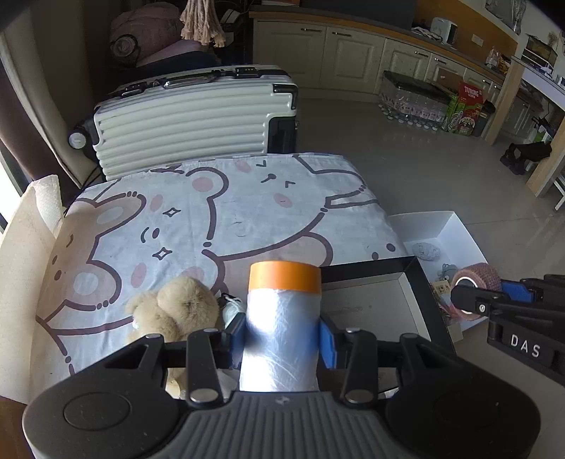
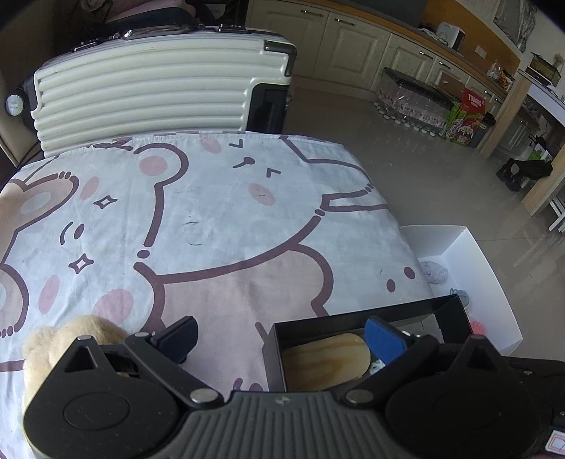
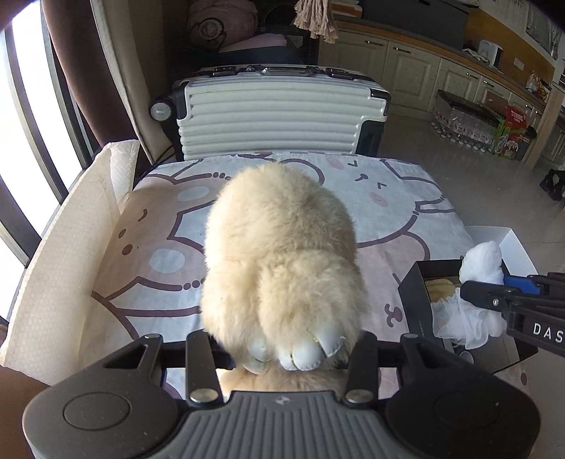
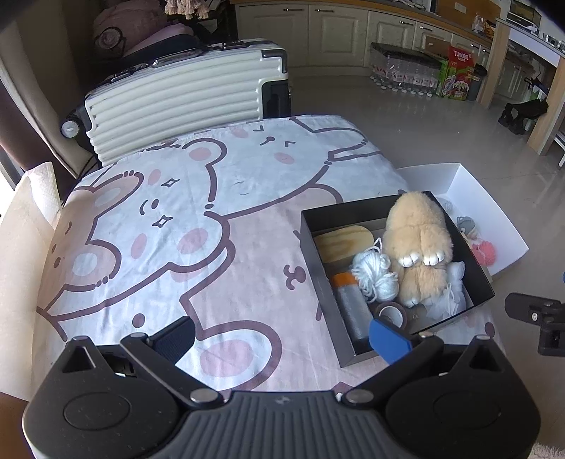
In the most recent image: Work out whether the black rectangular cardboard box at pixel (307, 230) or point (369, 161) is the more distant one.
point (369, 161)
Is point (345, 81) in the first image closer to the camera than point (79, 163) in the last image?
No
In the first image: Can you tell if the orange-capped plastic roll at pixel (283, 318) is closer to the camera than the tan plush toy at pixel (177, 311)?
Yes
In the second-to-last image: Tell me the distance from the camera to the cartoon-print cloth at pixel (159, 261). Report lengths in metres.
0.401
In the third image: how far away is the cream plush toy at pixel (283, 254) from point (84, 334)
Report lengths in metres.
0.402
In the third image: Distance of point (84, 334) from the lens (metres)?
0.320
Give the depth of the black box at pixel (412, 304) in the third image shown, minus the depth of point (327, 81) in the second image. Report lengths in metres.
-0.797
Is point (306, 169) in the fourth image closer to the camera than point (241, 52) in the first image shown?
Yes
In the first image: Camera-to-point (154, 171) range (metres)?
0.547
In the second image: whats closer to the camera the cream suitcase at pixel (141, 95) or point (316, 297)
point (316, 297)
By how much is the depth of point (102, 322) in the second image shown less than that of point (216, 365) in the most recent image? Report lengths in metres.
0.121
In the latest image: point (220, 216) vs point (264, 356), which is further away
point (220, 216)
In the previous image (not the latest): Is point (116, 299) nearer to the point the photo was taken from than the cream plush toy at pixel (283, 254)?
No
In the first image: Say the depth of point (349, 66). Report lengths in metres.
1.139
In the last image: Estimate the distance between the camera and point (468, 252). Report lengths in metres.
0.277
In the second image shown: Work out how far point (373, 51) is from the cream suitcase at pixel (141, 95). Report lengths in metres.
1.250
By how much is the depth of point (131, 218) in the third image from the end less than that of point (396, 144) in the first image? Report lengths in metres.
0.772
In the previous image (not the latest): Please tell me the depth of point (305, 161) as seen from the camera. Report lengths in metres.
0.565
